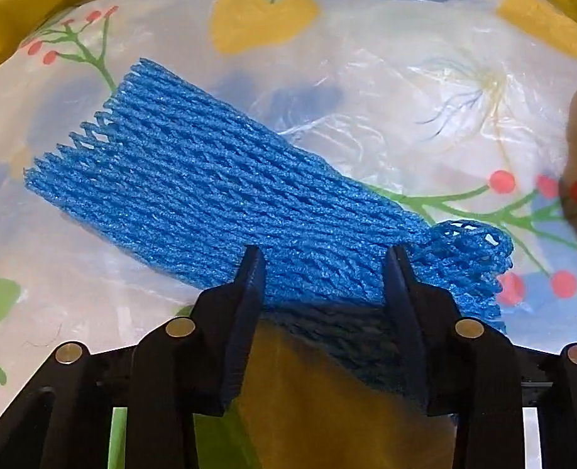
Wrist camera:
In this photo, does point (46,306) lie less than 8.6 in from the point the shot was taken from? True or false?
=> True.
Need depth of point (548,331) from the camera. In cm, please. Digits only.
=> 11.0
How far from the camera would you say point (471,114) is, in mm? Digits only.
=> 149
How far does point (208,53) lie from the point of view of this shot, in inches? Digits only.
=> 6.8
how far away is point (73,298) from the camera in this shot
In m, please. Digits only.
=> 0.131
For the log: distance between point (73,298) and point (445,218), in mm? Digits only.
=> 145
